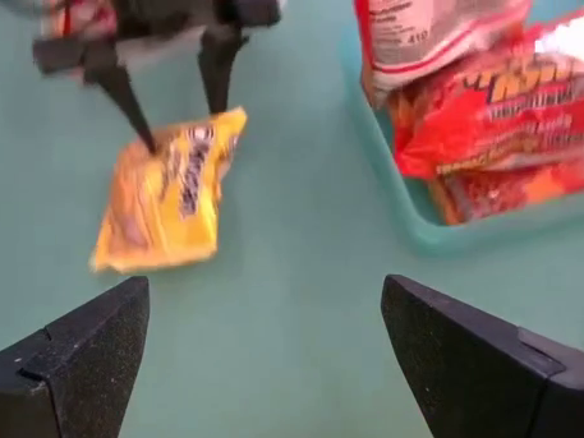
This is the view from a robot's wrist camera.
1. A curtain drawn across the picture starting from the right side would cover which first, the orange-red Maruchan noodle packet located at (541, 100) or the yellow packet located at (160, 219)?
The orange-red Maruchan noodle packet
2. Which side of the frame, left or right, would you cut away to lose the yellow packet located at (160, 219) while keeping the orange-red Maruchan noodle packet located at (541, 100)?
Left
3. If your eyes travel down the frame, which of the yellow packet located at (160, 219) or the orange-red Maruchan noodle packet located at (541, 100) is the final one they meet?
The yellow packet
